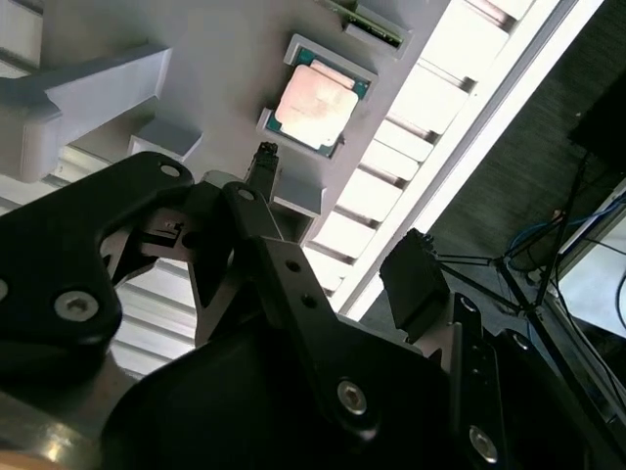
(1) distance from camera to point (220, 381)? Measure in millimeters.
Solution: 63
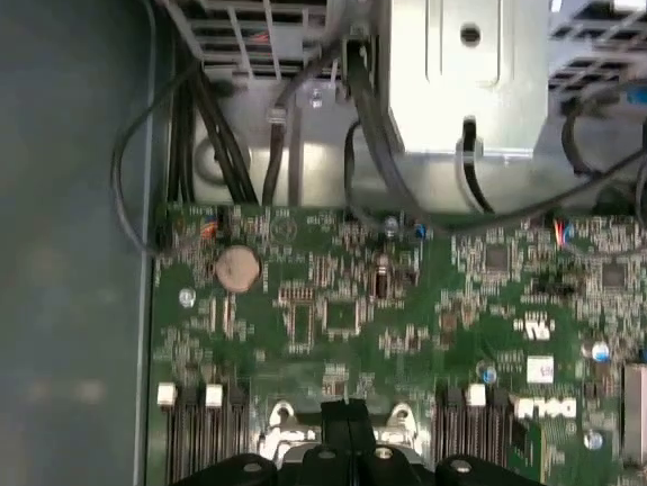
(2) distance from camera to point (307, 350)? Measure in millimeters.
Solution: 210
